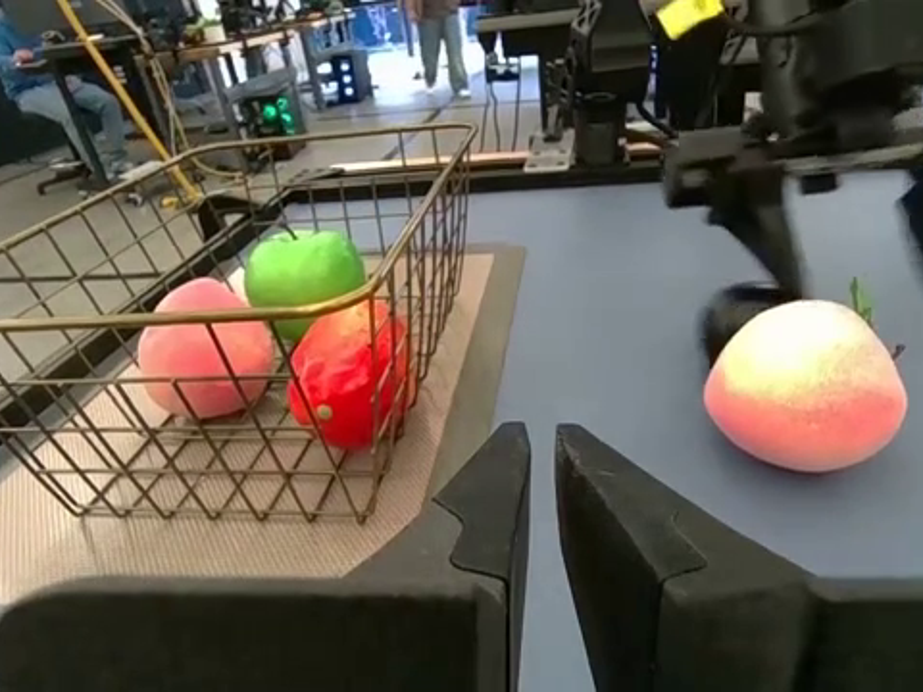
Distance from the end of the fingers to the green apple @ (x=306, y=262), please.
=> roughly 13.3 inches
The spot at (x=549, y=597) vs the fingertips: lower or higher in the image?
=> lower
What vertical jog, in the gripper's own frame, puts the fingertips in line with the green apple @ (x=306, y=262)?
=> 1.1 inches down
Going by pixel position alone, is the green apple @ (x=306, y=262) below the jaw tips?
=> no
